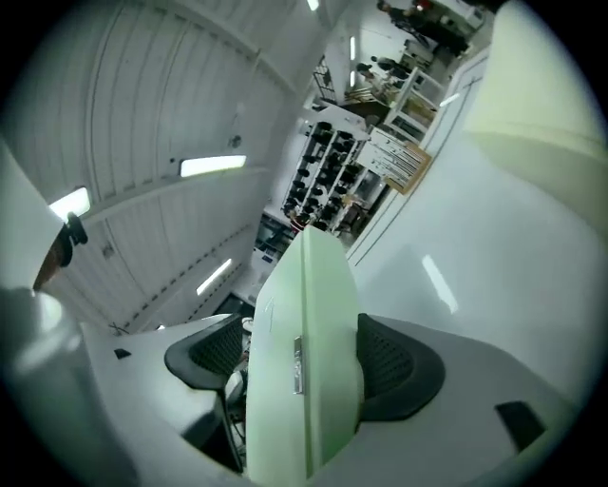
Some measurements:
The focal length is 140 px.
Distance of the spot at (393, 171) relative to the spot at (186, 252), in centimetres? Somewhere around 319.8 cm.
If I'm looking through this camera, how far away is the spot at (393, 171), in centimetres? I'd estimate 26.0 cm.
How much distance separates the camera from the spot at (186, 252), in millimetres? 2344 mm.
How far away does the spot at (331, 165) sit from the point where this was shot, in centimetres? About 252.1 cm.
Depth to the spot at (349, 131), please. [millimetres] Around 2306 mm.
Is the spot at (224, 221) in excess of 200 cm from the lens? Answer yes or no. yes
